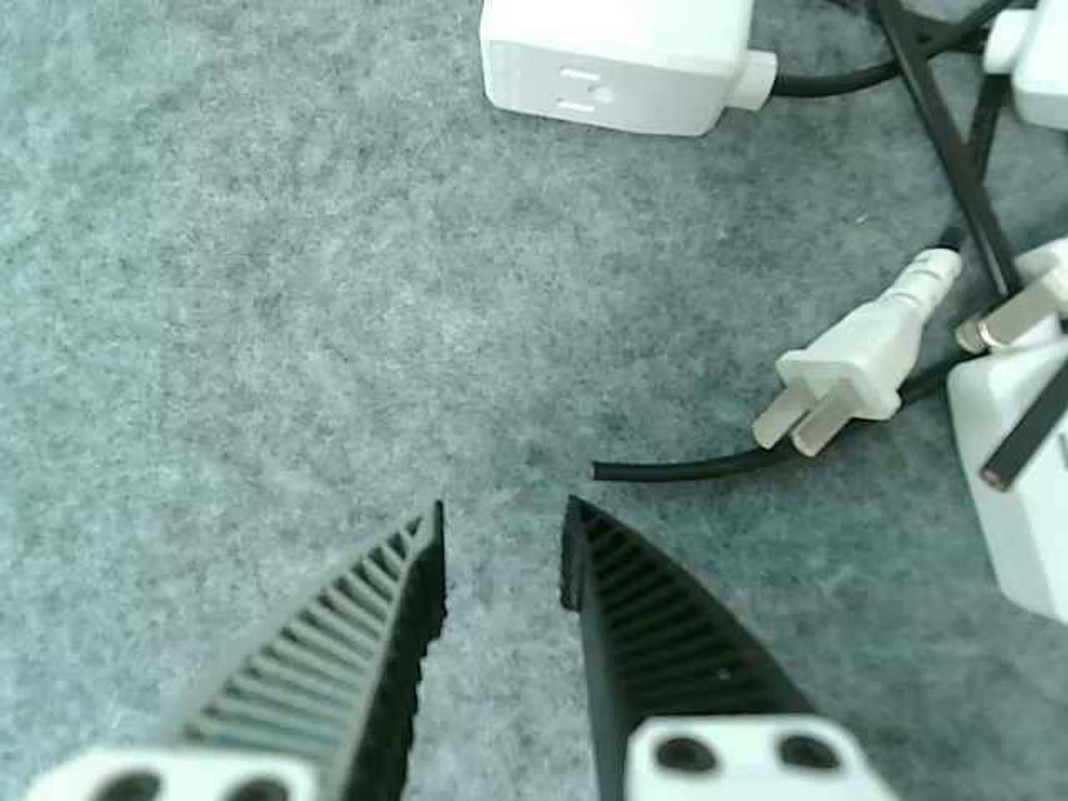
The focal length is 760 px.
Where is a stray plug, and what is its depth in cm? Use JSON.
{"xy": [843, 359], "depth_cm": 12.6}
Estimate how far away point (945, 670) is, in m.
0.14
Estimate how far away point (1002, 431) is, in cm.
12.3
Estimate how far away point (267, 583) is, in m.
0.14
